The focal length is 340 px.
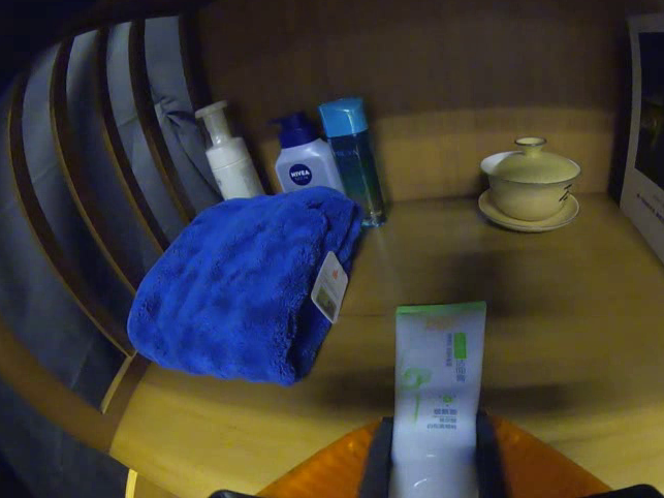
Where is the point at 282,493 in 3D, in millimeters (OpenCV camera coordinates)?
(-22, 77, 73)

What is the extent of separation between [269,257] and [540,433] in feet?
0.707

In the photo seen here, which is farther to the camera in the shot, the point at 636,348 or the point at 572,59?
the point at 572,59

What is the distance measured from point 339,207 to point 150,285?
18.9 centimetres

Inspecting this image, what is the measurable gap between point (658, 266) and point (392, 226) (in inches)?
10.21

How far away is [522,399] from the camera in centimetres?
14.0

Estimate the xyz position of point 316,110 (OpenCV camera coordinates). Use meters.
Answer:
(-0.030, -0.187, 0.373)

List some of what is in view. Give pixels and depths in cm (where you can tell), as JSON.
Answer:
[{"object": "folded blue towel", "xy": [243, 285], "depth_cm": 23.1}, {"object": "green top band", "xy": [441, 308]}, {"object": "saucer", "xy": [530, 224], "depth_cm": 26.4}, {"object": "wooden countertop", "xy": [592, 358], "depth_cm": 14.2}]

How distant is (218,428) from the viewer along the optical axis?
0.188m

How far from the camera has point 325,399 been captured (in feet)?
0.607

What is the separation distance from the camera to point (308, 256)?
0.245m

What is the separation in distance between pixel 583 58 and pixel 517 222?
0.749ft

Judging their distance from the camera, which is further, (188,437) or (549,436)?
(188,437)

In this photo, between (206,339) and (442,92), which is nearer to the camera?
(206,339)

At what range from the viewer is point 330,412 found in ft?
0.575

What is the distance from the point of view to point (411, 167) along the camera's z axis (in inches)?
14.95

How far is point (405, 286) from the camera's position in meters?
0.255

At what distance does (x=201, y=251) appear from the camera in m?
0.294
